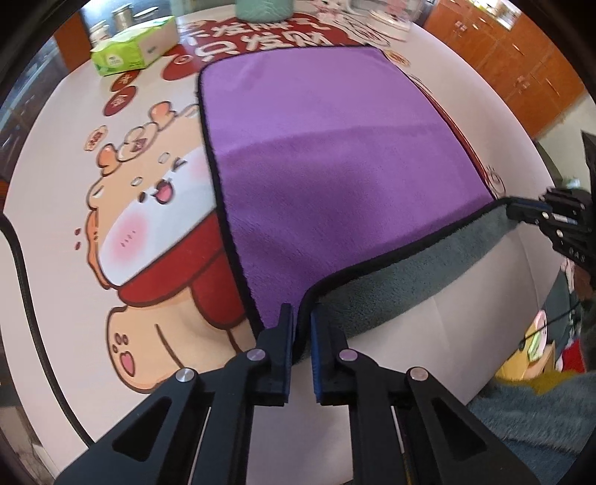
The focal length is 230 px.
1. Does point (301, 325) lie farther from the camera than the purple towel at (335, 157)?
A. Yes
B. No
B.
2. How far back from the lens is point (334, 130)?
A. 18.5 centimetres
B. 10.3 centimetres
A.
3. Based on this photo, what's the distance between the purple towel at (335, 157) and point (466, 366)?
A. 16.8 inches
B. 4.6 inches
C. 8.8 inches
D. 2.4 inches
C.
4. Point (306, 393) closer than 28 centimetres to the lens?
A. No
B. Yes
B.
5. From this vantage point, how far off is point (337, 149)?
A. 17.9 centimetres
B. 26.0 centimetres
A.
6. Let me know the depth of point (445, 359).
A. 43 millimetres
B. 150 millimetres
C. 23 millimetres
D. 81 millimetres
B.
